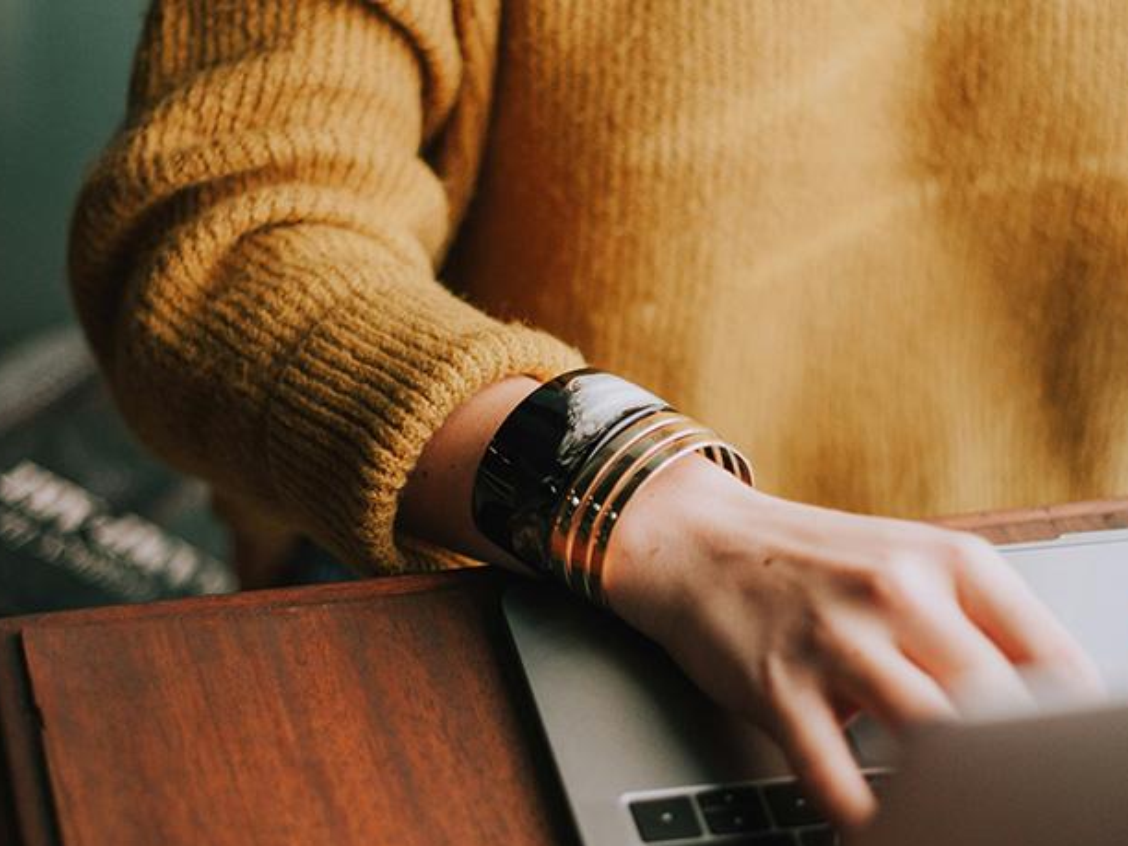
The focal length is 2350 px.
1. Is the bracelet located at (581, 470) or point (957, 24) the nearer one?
That's the bracelet located at (581, 470).
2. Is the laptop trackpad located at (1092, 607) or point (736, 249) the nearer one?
That's the laptop trackpad located at (1092, 607).
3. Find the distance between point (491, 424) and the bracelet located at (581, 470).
roughly 34 mm
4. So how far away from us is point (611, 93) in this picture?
Estimated at 802 mm.
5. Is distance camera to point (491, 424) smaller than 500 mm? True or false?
false
